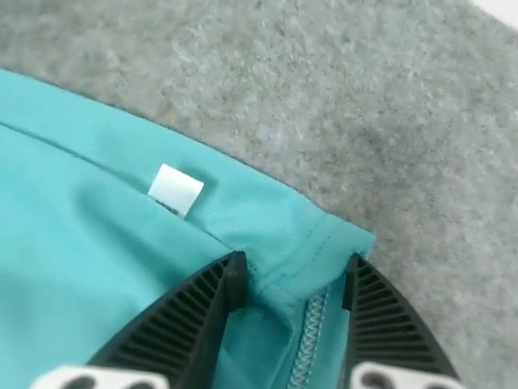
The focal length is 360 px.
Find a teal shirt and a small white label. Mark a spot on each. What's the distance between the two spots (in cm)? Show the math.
Teal shirt: at (90, 244), depth ≈ 11.8 cm
Small white label: at (176, 190), depth ≈ 12.3 cm
Gap across the image ≈ 3.1 cm
Depth gap = 12.3 − 11.8 = 0.5 cm
Straight-line distance = √(gap across the image² + depth gap²) = √(3.1² + 0.5²) = 3.1 cm
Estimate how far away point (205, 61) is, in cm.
13.9
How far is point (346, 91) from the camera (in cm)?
15.3
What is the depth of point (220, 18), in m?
0.14
